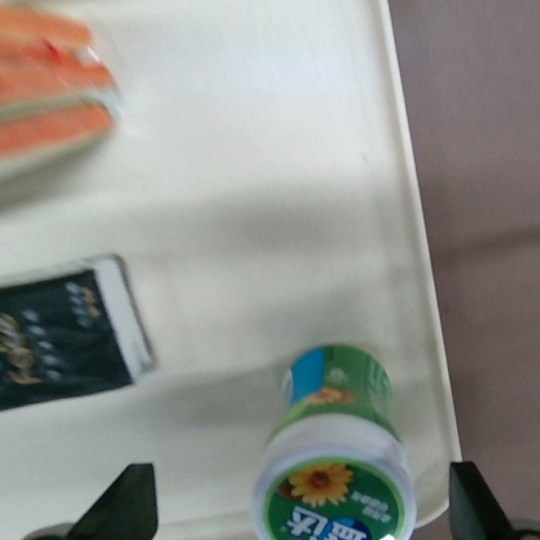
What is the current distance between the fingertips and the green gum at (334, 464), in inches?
0.3 in
